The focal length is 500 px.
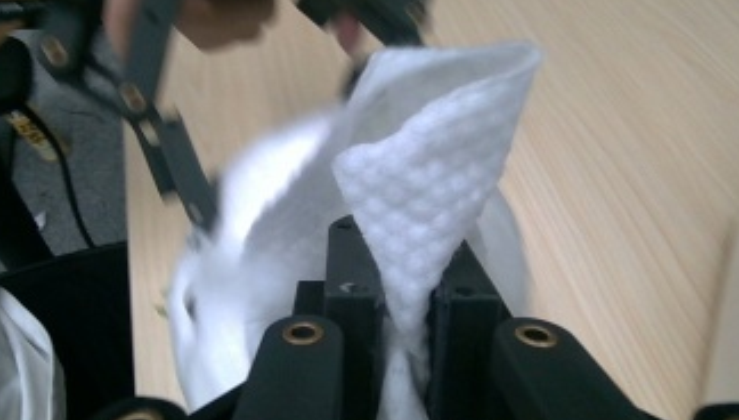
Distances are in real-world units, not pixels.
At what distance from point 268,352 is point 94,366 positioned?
42.6 centimetres

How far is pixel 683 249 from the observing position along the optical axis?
0.35 metres

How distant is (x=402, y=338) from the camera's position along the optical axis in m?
0.08

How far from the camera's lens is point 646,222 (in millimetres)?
361

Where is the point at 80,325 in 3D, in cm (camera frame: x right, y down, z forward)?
(-25.7, 10.3, 42.3)

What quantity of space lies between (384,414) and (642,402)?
11.09 inches

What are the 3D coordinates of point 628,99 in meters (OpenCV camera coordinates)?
(0.214, -0.092, 0.424)

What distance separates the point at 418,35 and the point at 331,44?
0.31m

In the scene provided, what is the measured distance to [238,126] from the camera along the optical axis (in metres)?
0.41

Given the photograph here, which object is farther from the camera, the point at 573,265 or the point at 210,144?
the point at 210,144

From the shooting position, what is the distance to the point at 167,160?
0.14 meters

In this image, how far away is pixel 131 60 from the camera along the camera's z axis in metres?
0.14

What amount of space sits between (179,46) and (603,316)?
1.398 ft

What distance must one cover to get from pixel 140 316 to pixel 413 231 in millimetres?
299

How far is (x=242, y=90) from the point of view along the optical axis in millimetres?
435

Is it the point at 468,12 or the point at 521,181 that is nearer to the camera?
the point at 521,181

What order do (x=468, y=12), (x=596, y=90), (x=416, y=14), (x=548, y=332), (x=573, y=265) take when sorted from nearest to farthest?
(x=548, y=332)
(x=416, y=14)
(x=573, y=265)
(x=596, y=90)
(x=468, y=12)

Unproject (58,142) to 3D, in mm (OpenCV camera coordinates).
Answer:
(-809, -175, 1237)

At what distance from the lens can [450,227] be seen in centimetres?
8.4

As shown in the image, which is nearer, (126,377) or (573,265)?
(573,265)

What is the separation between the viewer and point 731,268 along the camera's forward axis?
1.071ft

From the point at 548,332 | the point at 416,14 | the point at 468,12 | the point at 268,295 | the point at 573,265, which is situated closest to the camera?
the point at 548,332

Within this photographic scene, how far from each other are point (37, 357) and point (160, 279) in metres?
0.14
